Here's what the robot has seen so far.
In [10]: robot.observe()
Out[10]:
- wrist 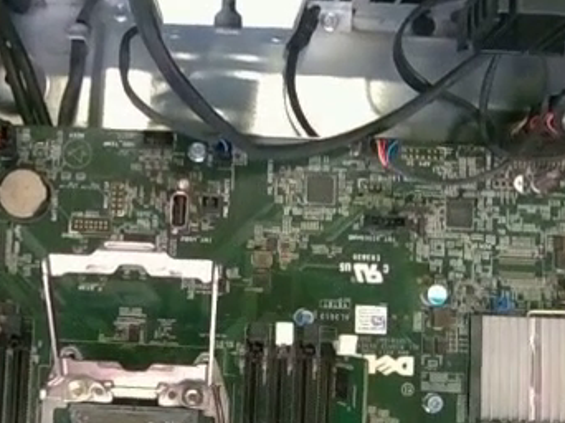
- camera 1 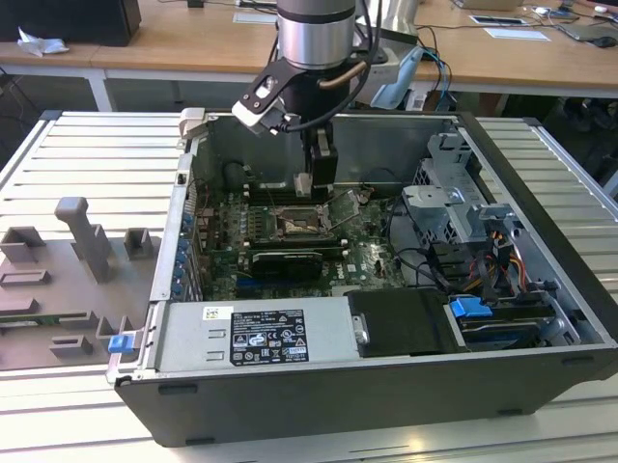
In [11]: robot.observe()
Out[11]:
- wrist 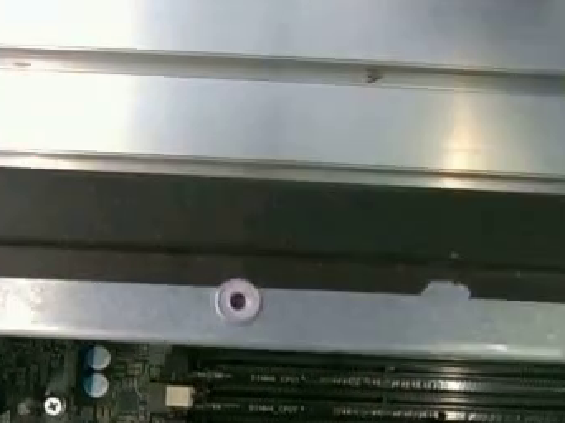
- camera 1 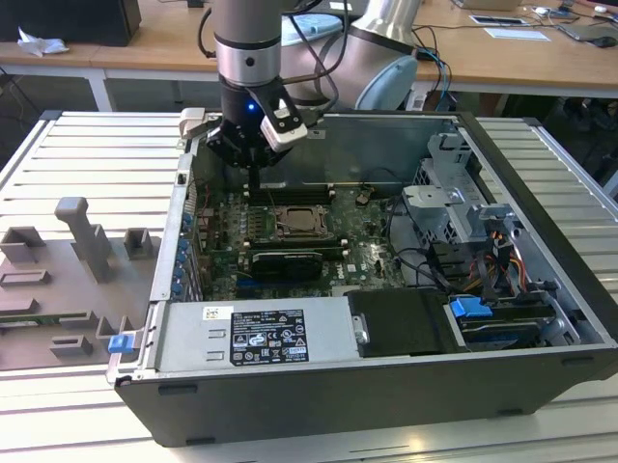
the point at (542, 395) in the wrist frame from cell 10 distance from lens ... 265 mm.
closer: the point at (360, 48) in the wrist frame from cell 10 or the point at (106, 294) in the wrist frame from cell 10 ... The point at (106, 294) in the wrist frame from cell 10.
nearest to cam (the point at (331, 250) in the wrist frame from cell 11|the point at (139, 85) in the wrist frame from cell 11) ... The point at (331, 250) in the wrist frame from cell 11.
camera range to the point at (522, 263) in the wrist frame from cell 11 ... 76 mm.
